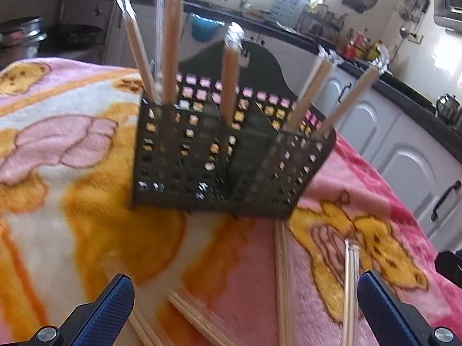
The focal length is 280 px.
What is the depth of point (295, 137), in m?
0.234
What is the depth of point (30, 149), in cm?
24.7
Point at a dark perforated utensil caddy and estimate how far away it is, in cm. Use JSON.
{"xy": [193, 161], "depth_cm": 23.2}
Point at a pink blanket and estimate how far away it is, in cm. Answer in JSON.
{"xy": [10, 223], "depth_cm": 17.6}
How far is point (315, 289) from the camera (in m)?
0.245
